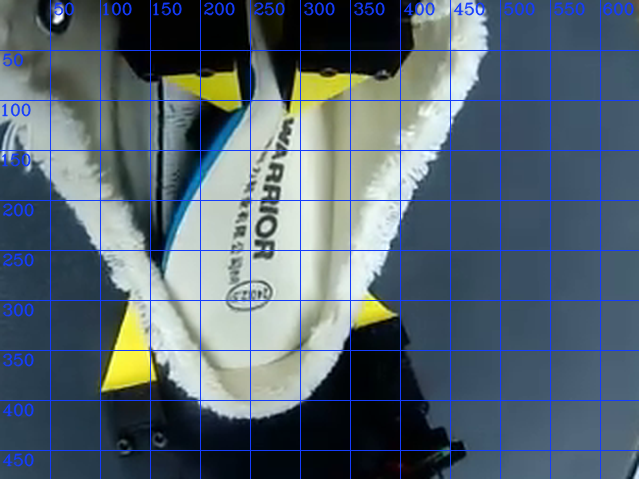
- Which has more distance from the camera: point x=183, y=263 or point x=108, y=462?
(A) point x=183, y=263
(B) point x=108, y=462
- (B) point x=108, y=462
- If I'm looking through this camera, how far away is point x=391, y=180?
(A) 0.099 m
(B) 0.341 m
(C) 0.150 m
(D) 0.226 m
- (A) 0.099 m
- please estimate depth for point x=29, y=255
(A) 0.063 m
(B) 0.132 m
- (B) 0.132 m
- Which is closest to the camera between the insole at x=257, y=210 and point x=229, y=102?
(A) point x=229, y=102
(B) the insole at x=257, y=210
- (A) point x=229, y=102
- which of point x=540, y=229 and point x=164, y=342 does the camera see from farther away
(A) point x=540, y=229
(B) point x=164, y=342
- (A) point x=540, y=229
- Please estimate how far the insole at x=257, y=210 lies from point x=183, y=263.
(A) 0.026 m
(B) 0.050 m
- (A) 0.026 m
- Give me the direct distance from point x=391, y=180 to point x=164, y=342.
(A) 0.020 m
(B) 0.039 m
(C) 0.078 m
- (C) 0.078 m
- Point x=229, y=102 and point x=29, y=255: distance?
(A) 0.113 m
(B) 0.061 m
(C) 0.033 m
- (A) 0.113 m
